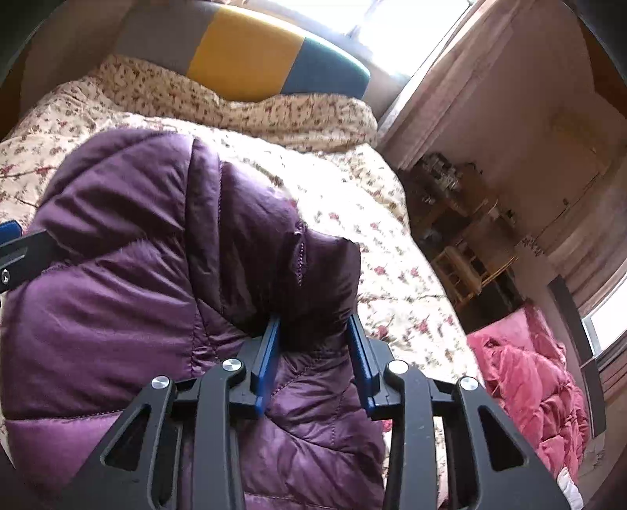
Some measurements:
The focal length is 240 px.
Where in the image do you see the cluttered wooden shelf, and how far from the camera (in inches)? <463, 235>, 52.0 inches
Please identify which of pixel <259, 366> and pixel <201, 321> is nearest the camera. pixel <259, 366>
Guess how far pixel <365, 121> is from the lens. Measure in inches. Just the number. 35.6
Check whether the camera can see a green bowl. No.
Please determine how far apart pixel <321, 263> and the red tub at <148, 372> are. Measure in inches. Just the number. No red tub in this image.
